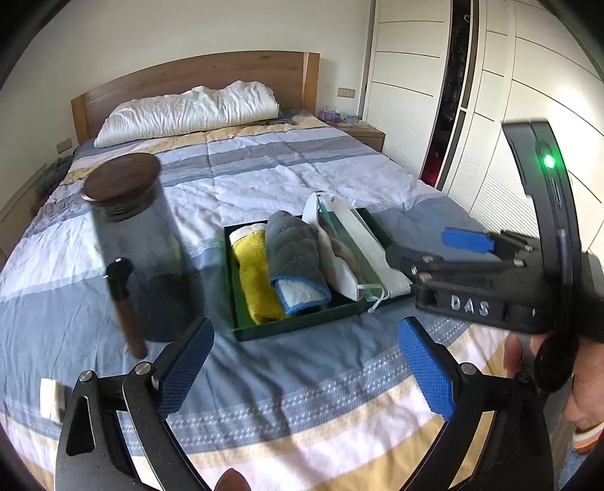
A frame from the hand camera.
At what distance from the camera does the white pillow appear? Give it in cm. Digits only. 89.7
Tell me how wide the grey towel at (296, 277) is. Give it in cm. Digits only. 7.0
In this picture, how far from the camera is the green tray? Give it in cm. Digits only. 29.8
Between the grey towel at (296, 277) and the green tray at (340, 307), how far is it? Give it in cm. Digits only. 7.0
